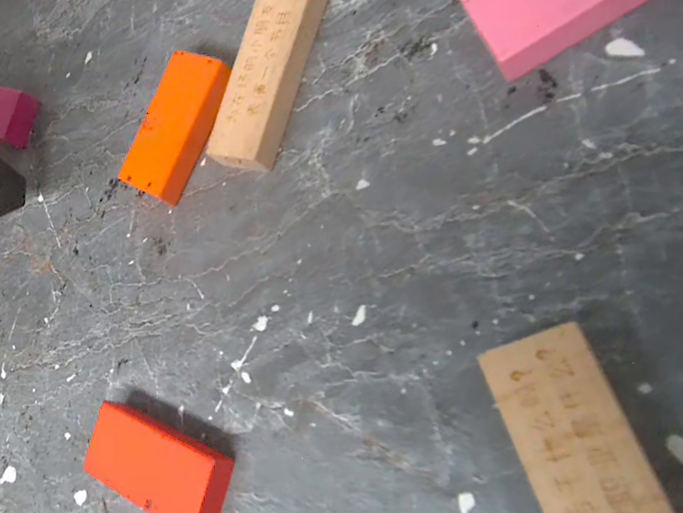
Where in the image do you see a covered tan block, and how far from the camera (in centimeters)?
[608, 497], 18.5 centimeters

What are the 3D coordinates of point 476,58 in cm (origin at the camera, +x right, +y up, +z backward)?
(3.9, 6.1, -24.2)

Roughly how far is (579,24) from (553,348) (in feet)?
0.297

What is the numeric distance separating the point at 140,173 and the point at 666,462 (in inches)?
7.81

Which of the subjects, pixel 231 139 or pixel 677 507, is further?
pixel 231 139

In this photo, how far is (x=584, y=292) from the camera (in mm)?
213

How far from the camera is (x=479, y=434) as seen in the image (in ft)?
0.694

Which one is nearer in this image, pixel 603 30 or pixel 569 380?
pixel 569 380

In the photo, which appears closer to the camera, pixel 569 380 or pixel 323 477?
pixel 569 380

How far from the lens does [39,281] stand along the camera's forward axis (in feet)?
0.982

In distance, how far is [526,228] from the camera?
22.3 cm

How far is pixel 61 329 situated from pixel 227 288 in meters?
0.097

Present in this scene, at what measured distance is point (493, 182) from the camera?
0.754ft

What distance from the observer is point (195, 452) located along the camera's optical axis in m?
0.226

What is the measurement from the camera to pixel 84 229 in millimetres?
294

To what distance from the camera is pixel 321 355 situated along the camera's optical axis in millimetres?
235

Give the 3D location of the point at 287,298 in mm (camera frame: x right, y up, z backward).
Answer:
(-22, -15, -245)

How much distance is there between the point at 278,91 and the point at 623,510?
0.535 ft
